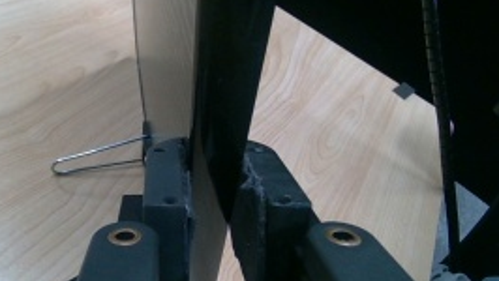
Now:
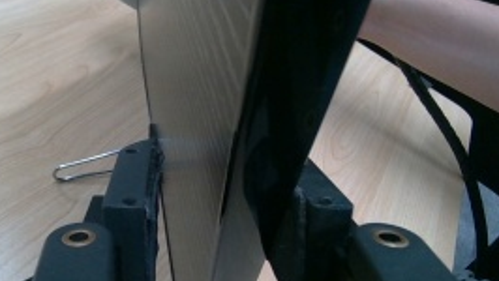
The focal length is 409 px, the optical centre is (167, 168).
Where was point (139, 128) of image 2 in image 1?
[134, 125]
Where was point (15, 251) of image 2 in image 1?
[15, 239]
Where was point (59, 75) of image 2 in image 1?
[56, 76]
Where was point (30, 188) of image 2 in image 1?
[30, 180]
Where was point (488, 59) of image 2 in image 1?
moved
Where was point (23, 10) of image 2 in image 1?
[22, 14]
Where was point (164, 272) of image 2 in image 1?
hidden
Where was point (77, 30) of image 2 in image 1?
[74, 34]
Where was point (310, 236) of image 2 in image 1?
on the gripper
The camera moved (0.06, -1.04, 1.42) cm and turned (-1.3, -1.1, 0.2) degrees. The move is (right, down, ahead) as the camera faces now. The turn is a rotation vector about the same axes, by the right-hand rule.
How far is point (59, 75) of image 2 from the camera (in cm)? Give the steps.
In image 1: (56, 76)
Lens distortion: small
Without the rotation = (56, 76) rotated by (1.3, 1.1, -0.2) degrees = (63, 67)
Shift in y = 67 - 75 = -8 px, too small to triangulate
Depth ≈ 33.9 cm
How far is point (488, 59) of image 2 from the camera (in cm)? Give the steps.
In image 1: it moved, so can't triangulate
Depth ≈ 33.2 cm
